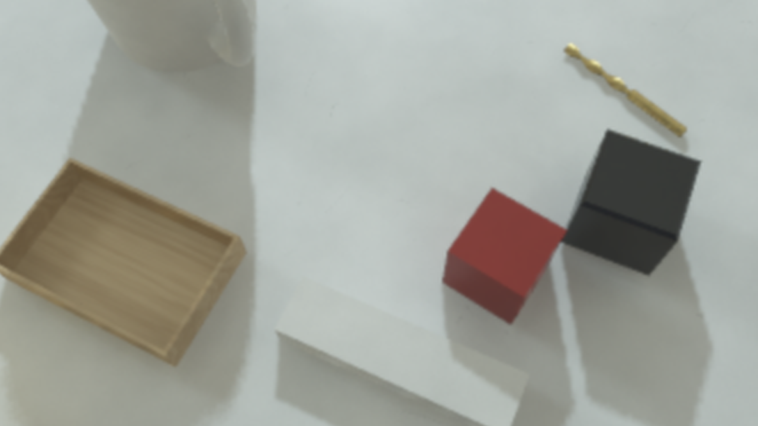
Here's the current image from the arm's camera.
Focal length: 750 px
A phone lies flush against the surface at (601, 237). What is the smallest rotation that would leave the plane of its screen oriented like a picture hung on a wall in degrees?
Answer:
0°.
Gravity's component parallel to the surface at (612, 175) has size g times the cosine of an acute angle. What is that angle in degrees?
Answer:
90°.
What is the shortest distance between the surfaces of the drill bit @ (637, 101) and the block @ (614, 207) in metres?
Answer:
0.029 metres.
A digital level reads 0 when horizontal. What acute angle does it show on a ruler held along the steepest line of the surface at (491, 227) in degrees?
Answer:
0°.
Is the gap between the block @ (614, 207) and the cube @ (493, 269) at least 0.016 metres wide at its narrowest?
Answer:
No.
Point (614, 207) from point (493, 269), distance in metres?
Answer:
0.046 metres.
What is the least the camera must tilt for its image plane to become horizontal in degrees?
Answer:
27°.
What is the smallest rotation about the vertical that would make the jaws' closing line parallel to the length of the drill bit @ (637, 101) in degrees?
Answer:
47°.
